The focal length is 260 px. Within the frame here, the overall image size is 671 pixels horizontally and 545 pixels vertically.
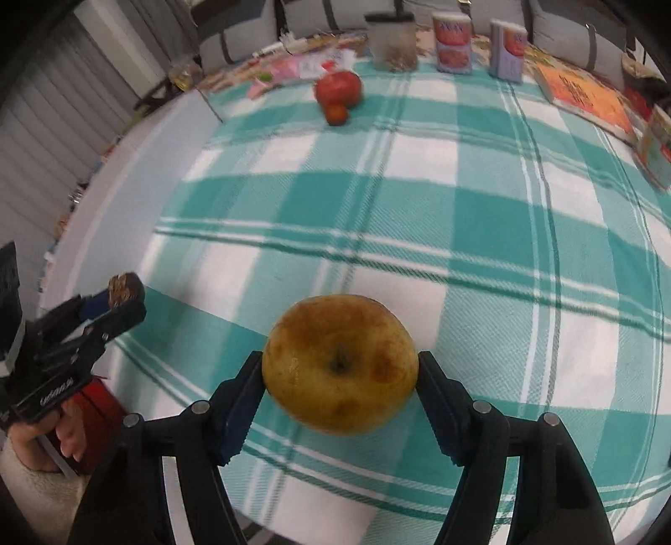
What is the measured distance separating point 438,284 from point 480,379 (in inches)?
3.06

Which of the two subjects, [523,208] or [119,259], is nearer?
[523,208]

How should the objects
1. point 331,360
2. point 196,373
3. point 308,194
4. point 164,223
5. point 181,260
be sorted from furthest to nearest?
point 164,223 > point 181,260 > point 308,194 > point 196,373 > point 331,360

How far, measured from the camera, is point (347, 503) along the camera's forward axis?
0.14m

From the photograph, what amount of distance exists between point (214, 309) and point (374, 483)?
20.7 centimetres

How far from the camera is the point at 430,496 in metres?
0.13

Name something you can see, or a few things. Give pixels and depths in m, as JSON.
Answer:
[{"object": "red apple", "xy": [338, 87], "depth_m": 0.259}, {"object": "yellow apple", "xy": [341, 363], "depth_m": 0.089}]

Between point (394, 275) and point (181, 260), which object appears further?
point (181, 260)

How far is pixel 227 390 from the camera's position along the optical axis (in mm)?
82

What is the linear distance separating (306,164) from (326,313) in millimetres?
231

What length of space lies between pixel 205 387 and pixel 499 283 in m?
0.27

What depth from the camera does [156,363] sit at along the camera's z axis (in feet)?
0.75

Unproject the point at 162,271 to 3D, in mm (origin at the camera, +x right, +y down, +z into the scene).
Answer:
(-230, -23, 278)

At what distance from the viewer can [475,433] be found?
63 mm

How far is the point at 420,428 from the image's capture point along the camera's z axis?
15.1 cm

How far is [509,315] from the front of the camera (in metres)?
0.16

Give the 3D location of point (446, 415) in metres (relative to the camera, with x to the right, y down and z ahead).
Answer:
(0.035, 0.042, 0.073)

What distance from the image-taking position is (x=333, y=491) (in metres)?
0.15
